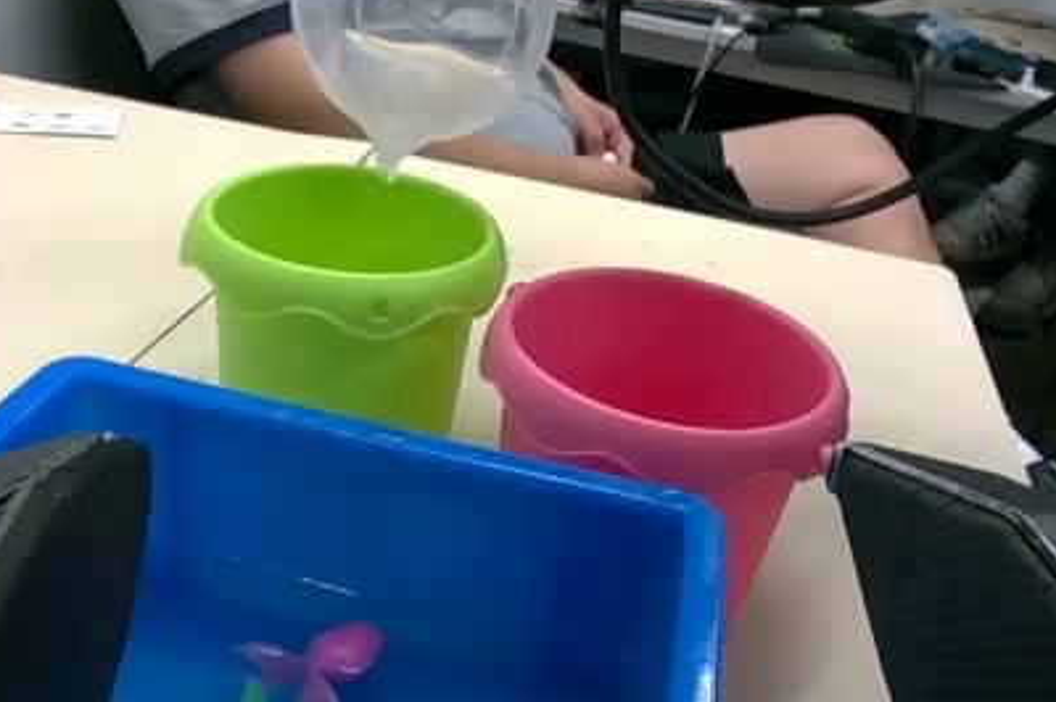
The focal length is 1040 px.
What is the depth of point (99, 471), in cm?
8.2
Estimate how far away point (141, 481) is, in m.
0.09
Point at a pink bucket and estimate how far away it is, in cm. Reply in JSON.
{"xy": [627, 370], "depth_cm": 38.3}
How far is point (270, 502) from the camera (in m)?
0.30
